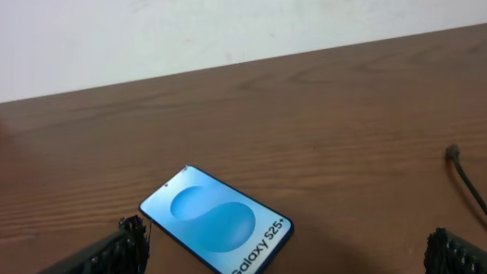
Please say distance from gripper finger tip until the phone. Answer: 0.200 m
